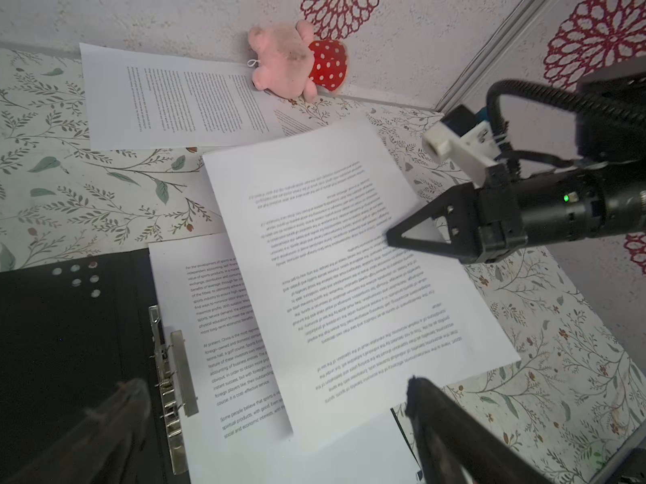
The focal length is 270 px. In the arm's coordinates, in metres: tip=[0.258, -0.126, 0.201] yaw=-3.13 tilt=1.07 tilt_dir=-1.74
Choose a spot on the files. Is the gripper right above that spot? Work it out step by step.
Files: at (220, 335)
Spot straight below the gripper: (216, 417)
Offset right in the picture ≈ -0.005 m
Offset up in the picture ≈ 0.069 m
Picture right, in the arm's axes = (cos(yaw), sin(yaw)) = (cos(-3.13), sin(-3.13)) = (-1.000, -0.012)
Picture up, in the arm's axes = (-sin(yaw), cos(yaw)) = (0.012, -1.000)
Move = offset right · picture right + offset up · picture up = -0.005 · (-1.000, -0.012) + 0.069 · (0.012, -1.000) = (0.006, -0.069) m
New position = tip + move = (0.258, -0.126) + (0.006, -0.069) = (0.264, -0.195) m
Length of the move = √(0.006² + (-0.069)²) = 0.069 m
Lined up (within 0.02 m)? 0.069 ≥ 0.02, so no
